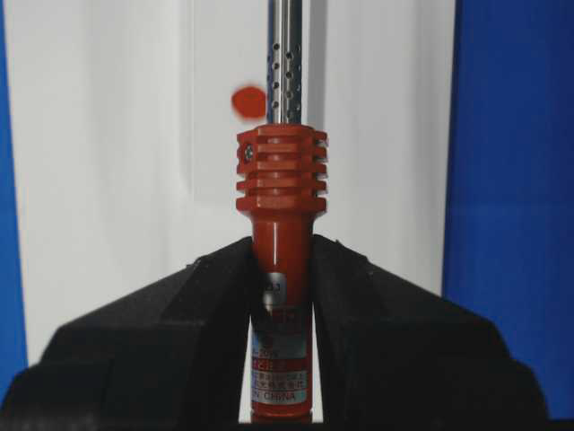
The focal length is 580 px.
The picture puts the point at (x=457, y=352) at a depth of 3 in.
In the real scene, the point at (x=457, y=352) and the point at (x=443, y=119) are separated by 10 in, point to point.
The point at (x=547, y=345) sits 14 in from the camera.
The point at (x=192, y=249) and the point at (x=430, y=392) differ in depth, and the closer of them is the point at (x=430, y=392).
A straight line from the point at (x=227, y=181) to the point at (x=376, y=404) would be 10 in long.
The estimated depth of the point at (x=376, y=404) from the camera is 3 in.
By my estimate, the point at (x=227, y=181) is 12 in from the camera.
